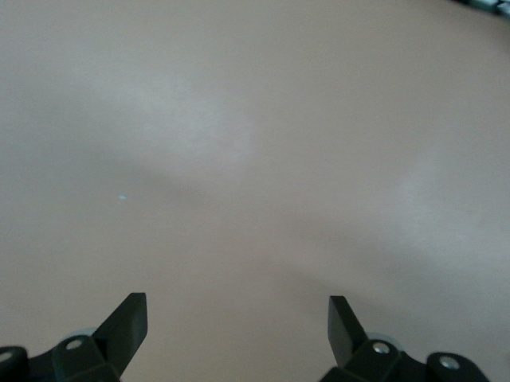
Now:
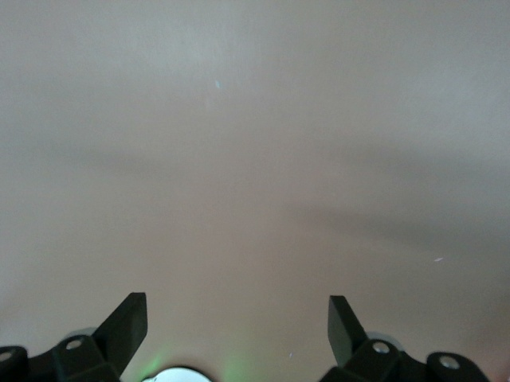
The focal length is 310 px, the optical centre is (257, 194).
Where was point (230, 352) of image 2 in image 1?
out of view
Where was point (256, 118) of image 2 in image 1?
[156, 240]
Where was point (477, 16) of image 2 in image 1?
[388, 199]
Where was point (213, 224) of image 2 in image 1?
hidden
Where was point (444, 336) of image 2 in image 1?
out of view
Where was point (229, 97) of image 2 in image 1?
[133, 211]
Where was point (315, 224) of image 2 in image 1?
[196, 369]
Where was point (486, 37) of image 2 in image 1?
[395, 220]
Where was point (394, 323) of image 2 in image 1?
out of view
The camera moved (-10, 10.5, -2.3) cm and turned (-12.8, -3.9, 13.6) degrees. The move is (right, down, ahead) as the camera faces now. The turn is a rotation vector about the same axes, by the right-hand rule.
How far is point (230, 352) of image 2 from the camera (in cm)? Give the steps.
In image 1: out of view, so can't triangulate
Depth by eye ~ 59.5 cm
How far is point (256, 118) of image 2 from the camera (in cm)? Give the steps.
In image 1: (156, 240)
Lens distortion: small
With the camera's turn undone = (156, 240) rotated by (12.8, 3.9, -13.6) degrees = (185, 190)
Disparity in y = 190 - 118 = 72 px
Pixels from centre = 190 - 194 = -4 px
Depth = (focal length * move down - pixels from centre * move ahead) / disparity = (310 * 10.5 - (-4) * (-2.3)) / 72 = (3255 - 9.2) / 72 = 3245.8 / 72 = 45.1 cm
